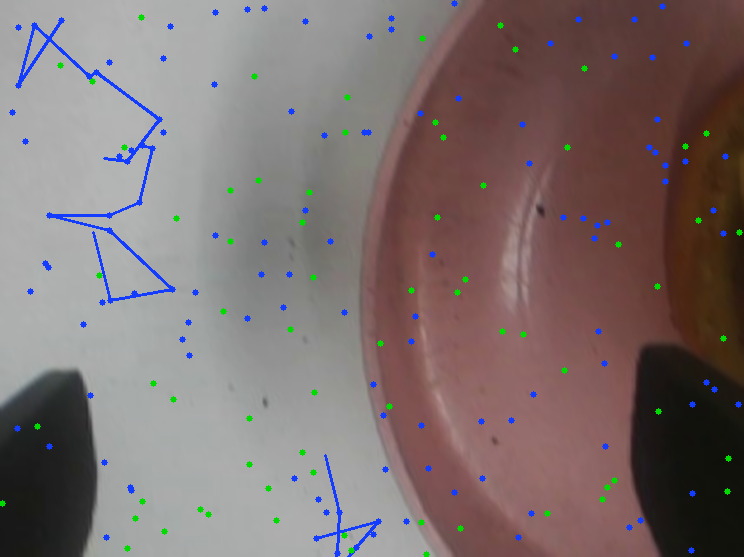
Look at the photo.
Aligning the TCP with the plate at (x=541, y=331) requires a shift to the right.
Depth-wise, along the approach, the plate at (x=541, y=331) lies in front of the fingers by 79 millimeters.
